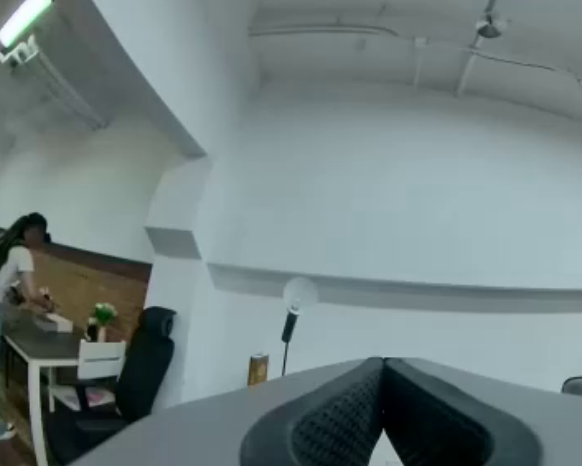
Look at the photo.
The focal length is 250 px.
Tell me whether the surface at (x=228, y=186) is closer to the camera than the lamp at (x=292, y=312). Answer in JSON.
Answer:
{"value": false}
